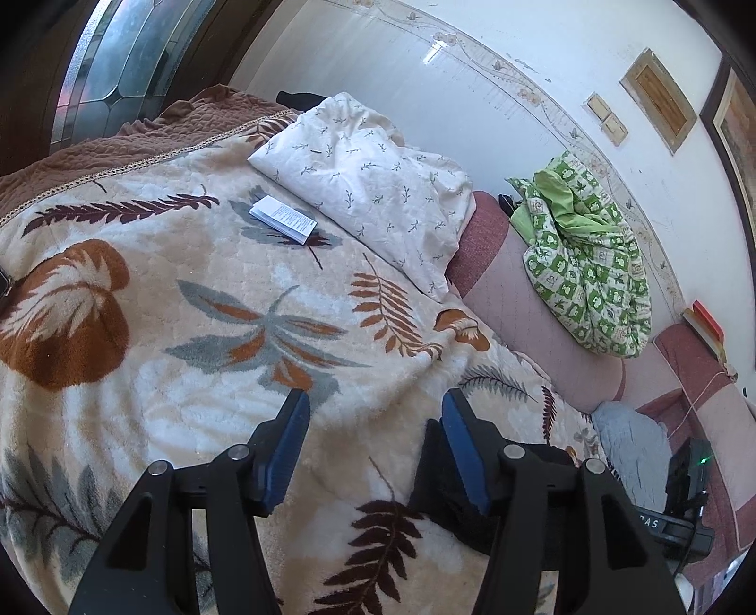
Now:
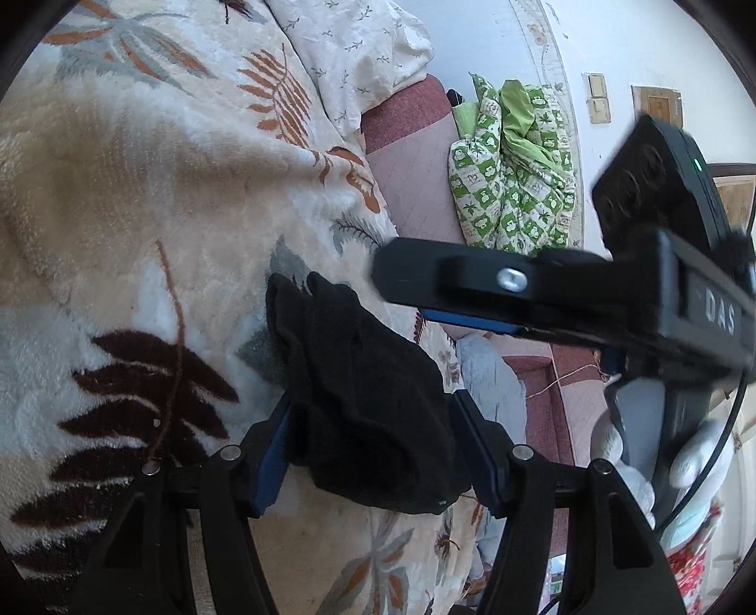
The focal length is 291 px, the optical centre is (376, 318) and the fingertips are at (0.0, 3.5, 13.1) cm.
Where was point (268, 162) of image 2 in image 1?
[406, 386]
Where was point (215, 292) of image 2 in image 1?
[402, 470]
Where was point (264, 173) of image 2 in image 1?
[406, 391]
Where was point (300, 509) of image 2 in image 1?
[462, 566]
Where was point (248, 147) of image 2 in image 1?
[395, 389]
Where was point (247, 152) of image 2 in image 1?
[395, 392]
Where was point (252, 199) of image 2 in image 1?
[402, 406]
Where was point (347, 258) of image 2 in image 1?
[474, 406]
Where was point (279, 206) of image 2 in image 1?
[419, 400]
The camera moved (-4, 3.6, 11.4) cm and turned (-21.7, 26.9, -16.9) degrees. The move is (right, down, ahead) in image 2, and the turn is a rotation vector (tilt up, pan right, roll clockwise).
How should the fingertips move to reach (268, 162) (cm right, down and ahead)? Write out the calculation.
In image 1: (406, 386)
Lens distortion: too large to triangulate
Estimated depth ≈ 13.7 cm
Right of the camera ≈ -6.0 cm
Down from the camera ≈ -8.7 cm
From the fingertips = (right, down, depth) - fingertips = (-6.0, -8.7, 13.7) - (0.0, 3.5, 13.1) = (-6.0, -12.2, 0.6) cm
Between the fingers? no
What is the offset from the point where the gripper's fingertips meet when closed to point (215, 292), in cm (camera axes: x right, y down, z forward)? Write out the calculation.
In image 1: (402, 470)
Lens distortion: too large to triangulate
Estimated depth ≈ 11.1 cm
Right of the camera ≈ -6.9 cm
Down from the camera ≈ -1.1 cm
From the fingertips = (right, down, depth) - fingertips = (-6.9, -1.1, 11.1) - (0.0, 3.5, 13.1) = (-6.9, -4.6, -2.0) cm
Between the fingers? no
